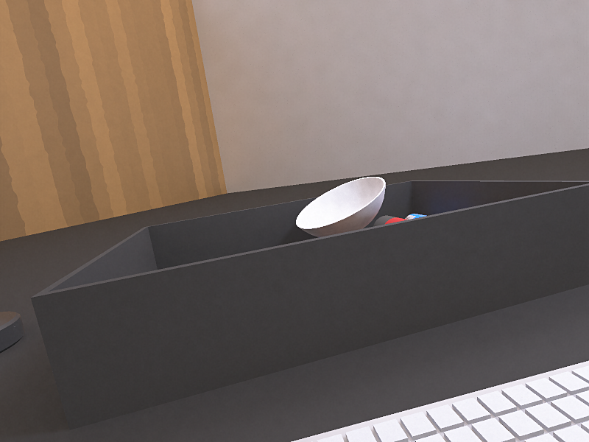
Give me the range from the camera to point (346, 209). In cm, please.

66.3 centimetres

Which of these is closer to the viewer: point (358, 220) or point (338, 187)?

point (358, 220)

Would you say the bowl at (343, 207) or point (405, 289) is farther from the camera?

the bowl at (343, 207)

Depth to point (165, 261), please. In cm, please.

65.2 centimetres

